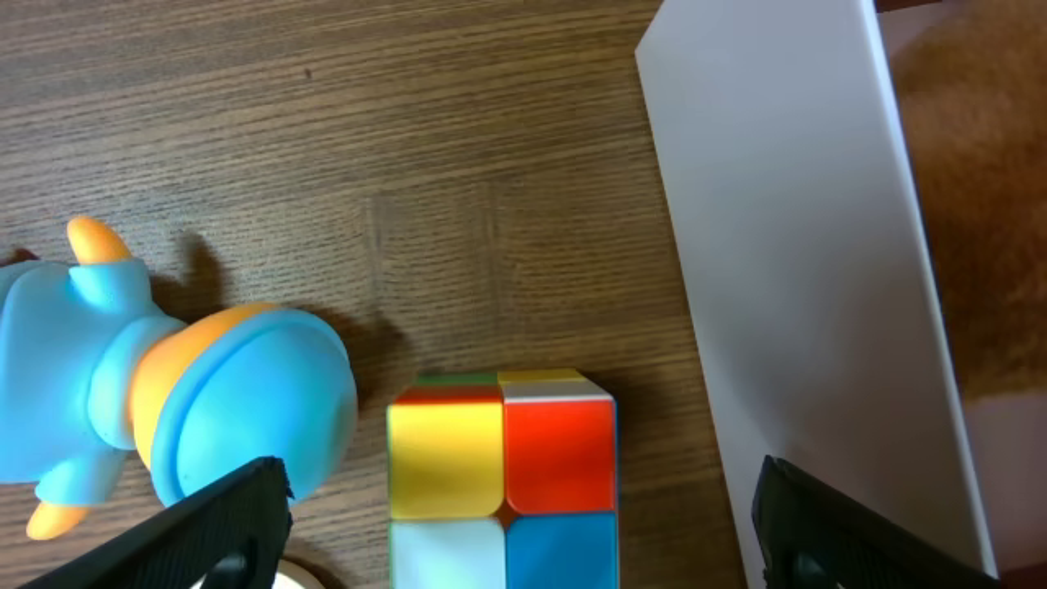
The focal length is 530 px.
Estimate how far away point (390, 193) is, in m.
0.166
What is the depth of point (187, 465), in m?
0.113
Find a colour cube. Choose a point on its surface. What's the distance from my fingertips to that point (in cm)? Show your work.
Where the fingertips would meet: pixel (520, 483), depth ≈ 9.5 cm
Colour cube: pixel (503, 436), depth ≈ 11.5 cm
Forward = object depth - fingertip depth = 11.5 - 9.5 = 2.0 cm
Right of the fingertips ≈ -0.4 cm
Down from the fingertips ≈ -0.3 cm
Total distance = √(forward² + right² + down²) = √(2.0² + (-0.4)² + (-0.3)²) = 2.1 cm
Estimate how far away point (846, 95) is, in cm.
8.2
